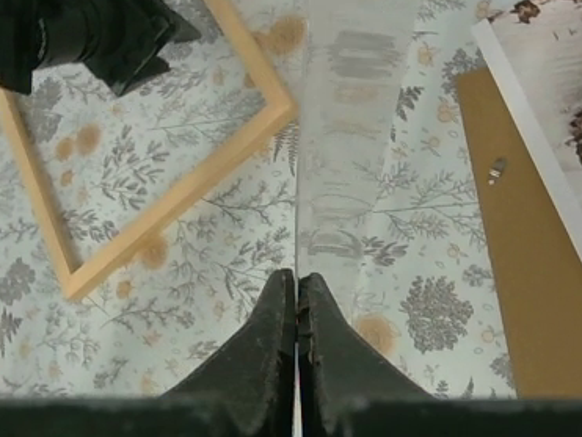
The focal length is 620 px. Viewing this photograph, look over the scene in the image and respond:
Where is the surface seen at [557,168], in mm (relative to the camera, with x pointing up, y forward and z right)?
(39, 469, 207)

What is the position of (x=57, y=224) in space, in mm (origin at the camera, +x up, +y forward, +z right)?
(-7, 728, -275)

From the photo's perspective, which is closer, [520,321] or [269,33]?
[520,321]

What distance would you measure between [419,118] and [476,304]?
0.169m

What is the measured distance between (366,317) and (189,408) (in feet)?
1.658

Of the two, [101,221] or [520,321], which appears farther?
[101,221]

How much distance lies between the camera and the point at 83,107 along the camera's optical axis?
2.479 ft

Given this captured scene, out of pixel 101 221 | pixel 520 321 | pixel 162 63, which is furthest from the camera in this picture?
pixel 101 221

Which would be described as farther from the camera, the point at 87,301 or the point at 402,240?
the point at 87,301

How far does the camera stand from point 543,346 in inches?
17.93

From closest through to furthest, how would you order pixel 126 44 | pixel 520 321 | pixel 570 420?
pixel 570 420
pixel 520 321
pixel 126 44

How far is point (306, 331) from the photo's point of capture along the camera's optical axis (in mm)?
105

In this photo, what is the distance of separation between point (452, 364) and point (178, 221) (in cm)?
31.7

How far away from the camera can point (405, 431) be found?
3.3 centimetres

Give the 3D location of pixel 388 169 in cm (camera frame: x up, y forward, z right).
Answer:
(4.3, 54.6, 8.7)

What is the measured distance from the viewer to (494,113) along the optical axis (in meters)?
0.504

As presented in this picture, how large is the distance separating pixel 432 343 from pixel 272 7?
0.378 metres

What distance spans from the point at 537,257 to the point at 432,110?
0.510 ft

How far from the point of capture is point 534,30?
19.59 inches

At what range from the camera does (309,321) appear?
109mm

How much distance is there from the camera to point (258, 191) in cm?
60.8

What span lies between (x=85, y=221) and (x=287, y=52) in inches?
12.09

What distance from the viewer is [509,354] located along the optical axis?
467mm
